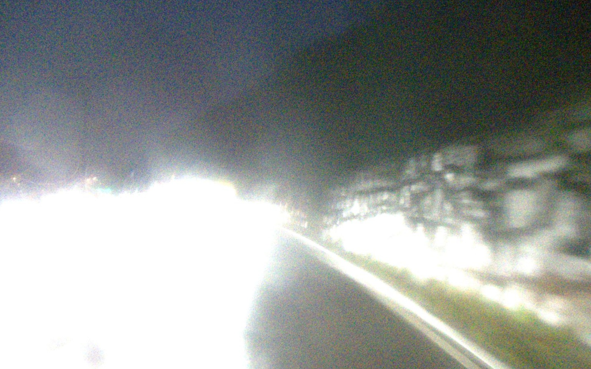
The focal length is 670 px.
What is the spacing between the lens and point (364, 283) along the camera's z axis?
12.9 meters

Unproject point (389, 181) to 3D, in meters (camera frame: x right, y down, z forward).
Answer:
(2.63, -0.07, 18.73)

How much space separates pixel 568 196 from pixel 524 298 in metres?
1.34

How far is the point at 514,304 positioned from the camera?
336 inches

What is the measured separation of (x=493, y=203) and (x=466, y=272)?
149 cm

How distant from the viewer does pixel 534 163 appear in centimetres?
868

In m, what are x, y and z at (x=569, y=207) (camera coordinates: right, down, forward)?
(3.08, 0.25, 7.51)

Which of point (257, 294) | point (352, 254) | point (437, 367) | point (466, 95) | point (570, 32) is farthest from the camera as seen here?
point (466, 95)

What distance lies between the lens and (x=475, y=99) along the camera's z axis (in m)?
22.9

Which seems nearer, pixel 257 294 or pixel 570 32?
pixel 257 294

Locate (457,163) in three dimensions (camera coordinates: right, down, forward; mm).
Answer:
(3039, -374, 12525)

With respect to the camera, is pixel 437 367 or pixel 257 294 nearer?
pixel 437 367

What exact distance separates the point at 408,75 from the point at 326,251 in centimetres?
1937

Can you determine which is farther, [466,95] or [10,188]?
[466,95]

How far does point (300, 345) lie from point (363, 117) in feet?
116

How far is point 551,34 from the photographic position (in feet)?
49.9

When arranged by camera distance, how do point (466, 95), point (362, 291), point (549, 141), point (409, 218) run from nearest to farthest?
point (549, 141) → point (362, 291) → point (409, 218) → point (466, 95)

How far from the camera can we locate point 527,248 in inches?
337

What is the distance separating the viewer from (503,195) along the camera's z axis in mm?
9826

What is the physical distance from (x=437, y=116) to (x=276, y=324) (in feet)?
63.2

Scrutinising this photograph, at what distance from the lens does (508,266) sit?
30.0 ft

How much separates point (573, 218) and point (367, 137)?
35.4 metres

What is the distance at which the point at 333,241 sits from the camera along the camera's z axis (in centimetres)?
2505
